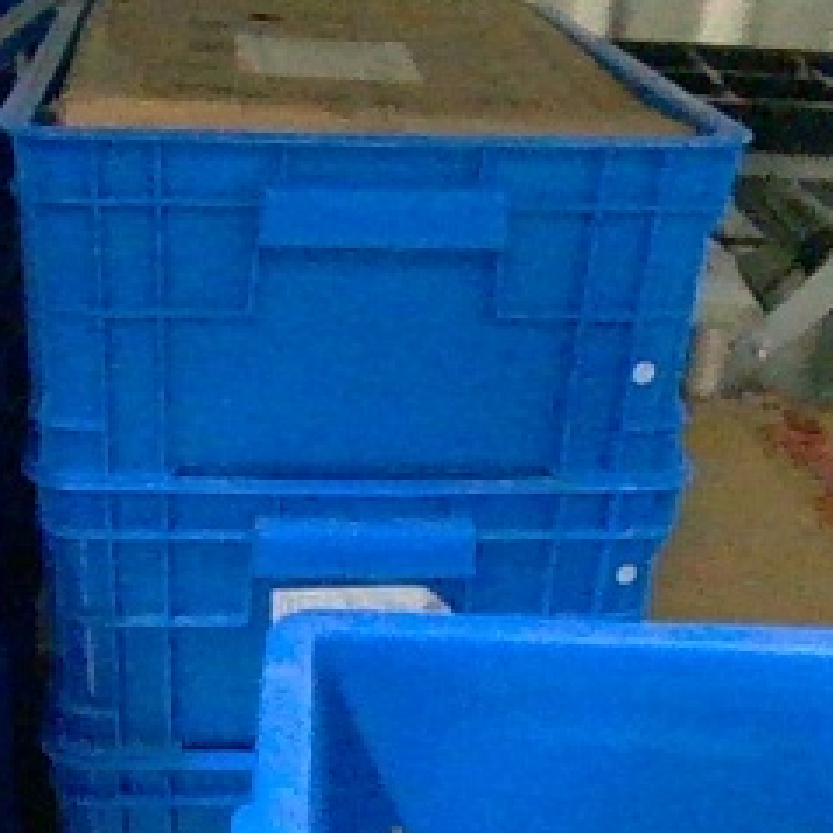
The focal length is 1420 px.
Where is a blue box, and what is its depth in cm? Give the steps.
Pixel: (253, 302)
Opposite edges: (26, 240), (701, 260)
Size in pixels = √((701 − 26)² + (260 − 240)²) = 675 px
Real size ≈ 29.2 cm
Depth = focal length × real size / size in pixels = 1420 × 29.2 / 675 = 61.4 cm
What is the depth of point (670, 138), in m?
0.61
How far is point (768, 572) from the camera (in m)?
0.87
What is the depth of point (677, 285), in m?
0.63
